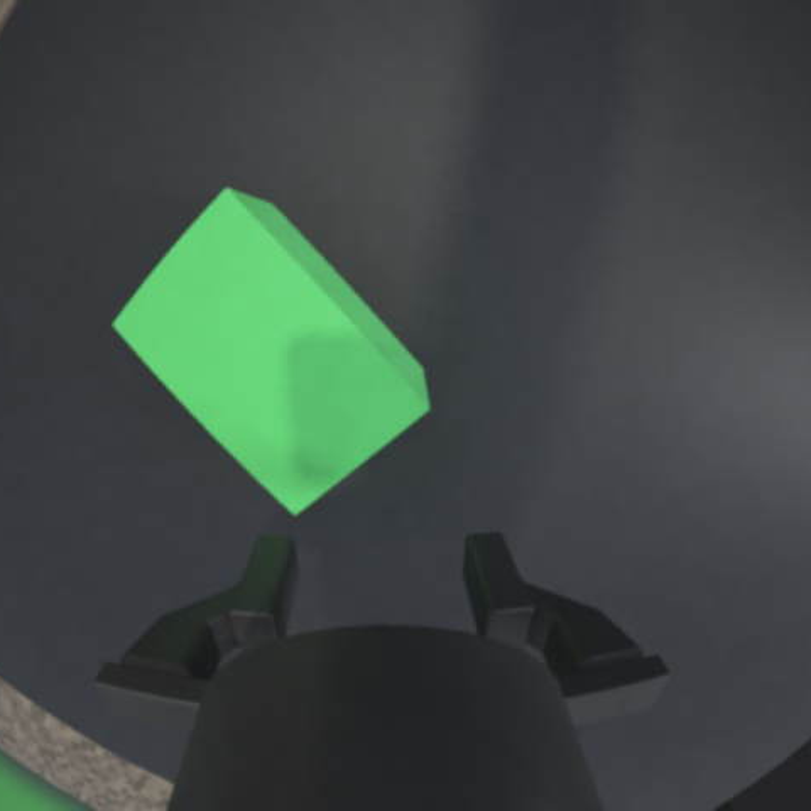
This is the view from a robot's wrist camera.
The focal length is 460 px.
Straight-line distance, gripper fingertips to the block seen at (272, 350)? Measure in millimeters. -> 60 millimeters
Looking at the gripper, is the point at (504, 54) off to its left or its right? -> right
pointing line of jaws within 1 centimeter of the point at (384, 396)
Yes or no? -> no
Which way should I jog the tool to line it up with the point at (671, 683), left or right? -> right
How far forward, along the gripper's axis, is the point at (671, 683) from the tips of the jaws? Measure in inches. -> 2.5 inches
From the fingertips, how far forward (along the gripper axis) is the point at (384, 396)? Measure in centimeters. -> 2.6 centimeters
